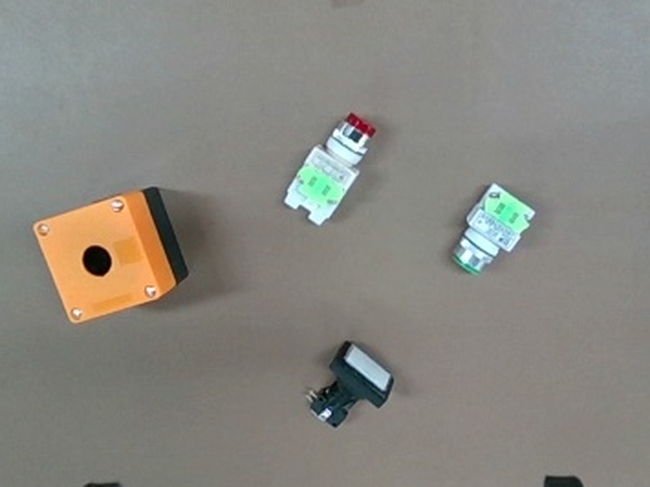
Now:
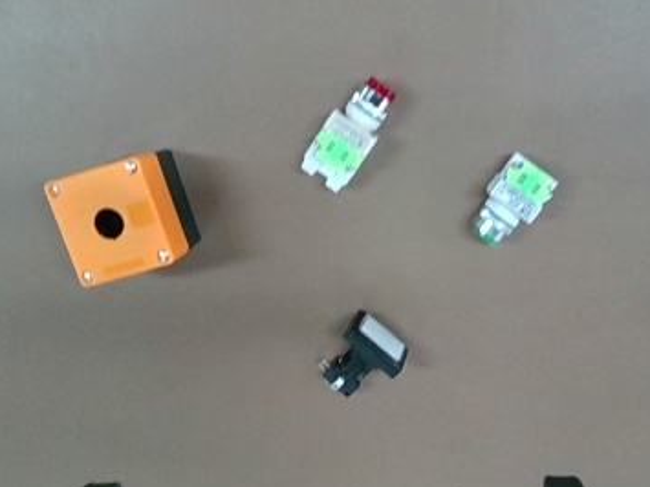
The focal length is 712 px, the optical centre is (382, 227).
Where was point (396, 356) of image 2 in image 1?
[382, 385]
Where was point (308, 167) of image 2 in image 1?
[291, 201]
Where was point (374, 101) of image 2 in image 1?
[354, 137]
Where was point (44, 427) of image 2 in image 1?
[36, 463]
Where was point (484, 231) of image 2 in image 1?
[464, 260]
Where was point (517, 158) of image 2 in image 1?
[494, 188]
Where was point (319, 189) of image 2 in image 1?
[303, 222]
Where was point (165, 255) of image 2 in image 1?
[152, 290]
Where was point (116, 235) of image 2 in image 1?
[104, 272]
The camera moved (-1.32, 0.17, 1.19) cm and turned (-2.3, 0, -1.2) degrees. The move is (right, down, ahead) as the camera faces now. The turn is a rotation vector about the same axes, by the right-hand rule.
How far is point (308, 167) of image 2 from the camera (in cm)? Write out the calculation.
Same point in image 1: (291, 201)
Lens distortion: small
Corrected for the turn = (291, 201) rotated by (2.3, 0, 1.2) degrees = (292, 170)
Shift in x = 292 - 308 = -16 px
Pixels from centre = 292 - 382 = -90 px
Depth = (focal length × move right - pixels from centre × move ahead) / shift = (712 × (-1.32) - (-90) × 1.19) / (-16) = (-939.84 - (-107.1)) / (-16) = -832.74 / (-16) = 52.0 cm
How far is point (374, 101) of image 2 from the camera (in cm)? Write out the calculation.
Same point in image 1: (354, 137)
Lens distortion: small
Corrected for the turn = (354, 137) rotated by (2.3, 0, 1.2) degrees = (356, 107)
Shift in x = 356 - 374 = -18 px
Pixels from centre = 356 - 382 = -26 px
Depth = (focal length × move right - pixels from centre × move ahead) / shift = (712 × (-1.32) - (-26) × 1.19) / (-18) = (-939.84 - (-30.94)) / (-18) = -908.9 / (-18) = 50.5 cm
